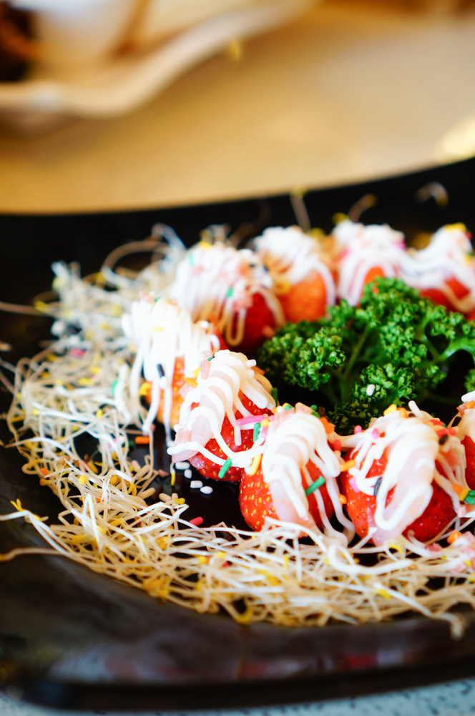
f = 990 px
Comparing pixel (355,263) and the red strawberry near (368,507), the more distant object is pixel (355,263).
The distance of the red strawberry near (368,507) from pixel (125,260) is about 6.5 in.
Looking at pixel (142,574) and pixel (125,260), what sits nearer the lens is pixel (142,574).
In the real scene, pixel (380,523) and pixel (142,574) are separated by 2.5 in, point to point.
Pixel (380,523) has a depth from the camera of 10.1 in.
